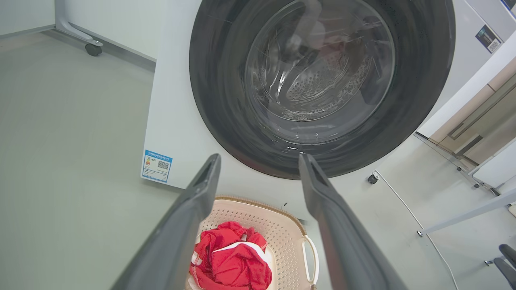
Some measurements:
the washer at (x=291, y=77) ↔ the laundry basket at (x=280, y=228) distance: 0.40 m
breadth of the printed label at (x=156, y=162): 0.07 m
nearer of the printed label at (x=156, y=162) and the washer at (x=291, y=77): The washer
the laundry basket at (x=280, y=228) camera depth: 0.56 m
